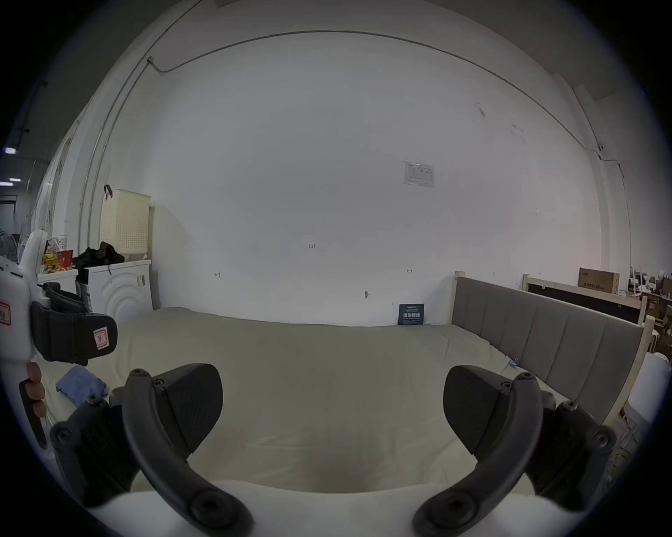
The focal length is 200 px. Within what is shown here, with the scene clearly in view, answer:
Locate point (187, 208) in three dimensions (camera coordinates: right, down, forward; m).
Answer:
(-1.073, -0.440, 1.134)

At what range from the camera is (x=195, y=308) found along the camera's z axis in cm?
119.2

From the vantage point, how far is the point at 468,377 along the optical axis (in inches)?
2.57

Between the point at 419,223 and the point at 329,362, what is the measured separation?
0.964m

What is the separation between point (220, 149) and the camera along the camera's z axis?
1101mm

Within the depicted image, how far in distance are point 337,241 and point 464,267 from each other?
0.895m

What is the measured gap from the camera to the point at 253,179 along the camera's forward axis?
44.52 inches

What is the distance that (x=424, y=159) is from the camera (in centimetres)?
113.1

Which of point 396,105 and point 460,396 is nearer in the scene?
point 460,396

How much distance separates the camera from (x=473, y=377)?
0.203ft

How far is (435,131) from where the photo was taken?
1.106 m

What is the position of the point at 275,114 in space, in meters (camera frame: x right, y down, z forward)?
(-0.427, -1.087, 1.082)

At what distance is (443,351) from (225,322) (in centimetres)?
116.6

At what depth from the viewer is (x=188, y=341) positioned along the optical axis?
722 mm

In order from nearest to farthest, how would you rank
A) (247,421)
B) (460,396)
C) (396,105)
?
(460,396)
(247,421)
(396,105)

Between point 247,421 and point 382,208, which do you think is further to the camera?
point 382,208

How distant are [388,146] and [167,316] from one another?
5.919 ft

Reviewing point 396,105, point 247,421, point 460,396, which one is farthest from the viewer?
point 396,105

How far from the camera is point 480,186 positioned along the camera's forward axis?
1.147 meters

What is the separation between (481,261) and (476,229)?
23.3cm

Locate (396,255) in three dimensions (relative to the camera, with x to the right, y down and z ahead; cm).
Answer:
(36.7, -8.1, 118.2)

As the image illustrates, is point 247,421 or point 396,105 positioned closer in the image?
point 247,421

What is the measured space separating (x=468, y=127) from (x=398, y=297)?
4.898 feet
